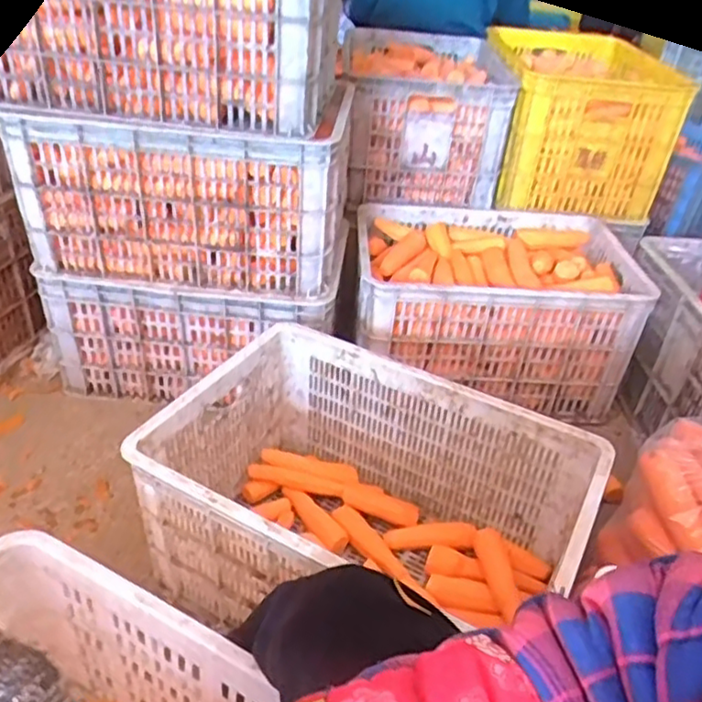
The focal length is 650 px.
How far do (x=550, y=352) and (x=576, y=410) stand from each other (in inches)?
6.73

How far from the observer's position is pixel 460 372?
1243 mm

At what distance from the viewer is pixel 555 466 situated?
0.890 meters

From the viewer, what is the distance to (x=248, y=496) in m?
1.053

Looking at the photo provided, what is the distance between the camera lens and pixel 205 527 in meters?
0.788

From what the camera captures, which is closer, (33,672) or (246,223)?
(33,672)

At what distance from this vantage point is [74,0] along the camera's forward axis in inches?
33.37

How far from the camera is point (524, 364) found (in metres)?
1.224

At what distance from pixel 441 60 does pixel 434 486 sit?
105.4 centimetres

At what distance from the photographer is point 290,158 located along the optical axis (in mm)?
939

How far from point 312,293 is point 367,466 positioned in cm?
30.3

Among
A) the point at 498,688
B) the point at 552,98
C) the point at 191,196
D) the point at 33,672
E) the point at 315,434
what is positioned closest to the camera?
the point at 33,672

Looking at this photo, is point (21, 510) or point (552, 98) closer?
point (21, 510)

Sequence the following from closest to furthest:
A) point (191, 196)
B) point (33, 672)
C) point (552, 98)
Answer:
point (33, 672) < point (191, 196) < point (552, 98)

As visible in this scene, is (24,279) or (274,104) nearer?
(274,104)

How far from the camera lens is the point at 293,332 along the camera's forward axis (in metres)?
1.012

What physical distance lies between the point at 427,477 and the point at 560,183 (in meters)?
0.741

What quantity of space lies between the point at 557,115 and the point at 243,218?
725 mm

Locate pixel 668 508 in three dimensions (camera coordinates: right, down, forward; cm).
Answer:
(38.4, 19.0, 78.8)

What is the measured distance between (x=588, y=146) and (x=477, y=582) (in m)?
0.919

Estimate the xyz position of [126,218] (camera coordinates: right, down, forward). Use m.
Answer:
(-0.356, -0.210, 1.031)

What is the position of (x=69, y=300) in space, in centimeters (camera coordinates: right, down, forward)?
(-48.7, -8.8, 112.6)

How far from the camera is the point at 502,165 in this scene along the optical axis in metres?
1.346
